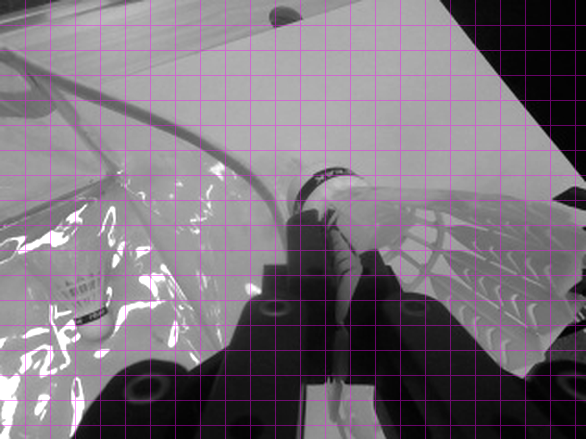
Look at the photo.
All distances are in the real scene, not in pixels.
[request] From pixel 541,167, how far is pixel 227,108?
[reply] about 17 inches
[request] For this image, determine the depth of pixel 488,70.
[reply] about 23 inches
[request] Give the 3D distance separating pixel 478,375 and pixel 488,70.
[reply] about 25 inches
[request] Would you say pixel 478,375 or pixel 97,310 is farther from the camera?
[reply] pixel 97,310
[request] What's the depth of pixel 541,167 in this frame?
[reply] about 22 inches
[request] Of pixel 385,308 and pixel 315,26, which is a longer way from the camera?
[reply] pixel 315,26
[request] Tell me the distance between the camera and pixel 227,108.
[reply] about 17 inches
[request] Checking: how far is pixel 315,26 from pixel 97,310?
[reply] about 16 inches
